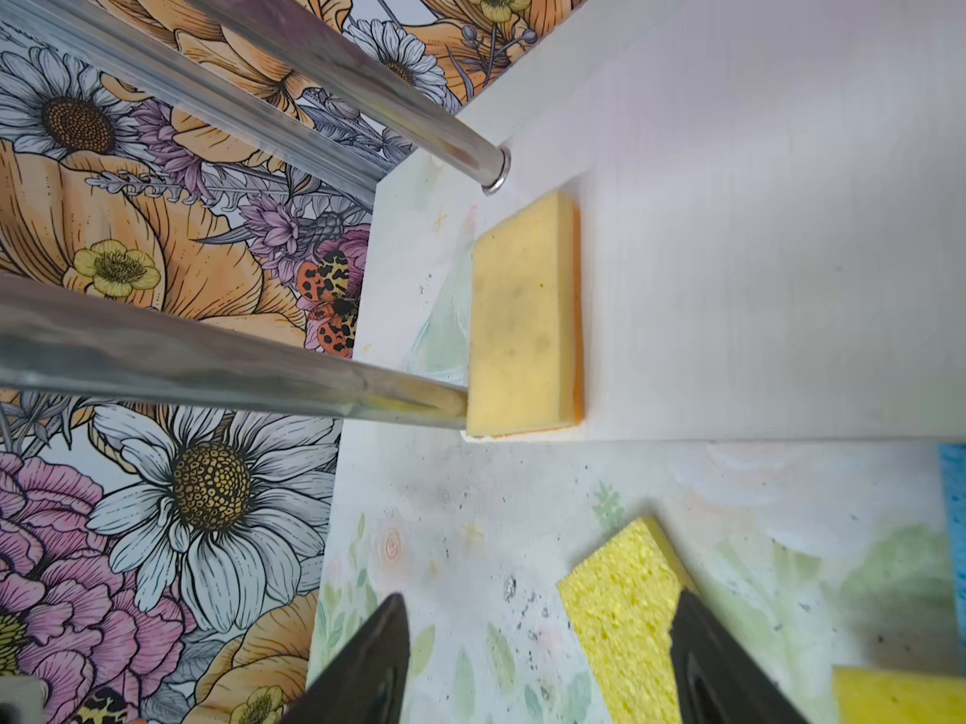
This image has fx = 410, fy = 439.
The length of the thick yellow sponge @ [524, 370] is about 4.5 inches.
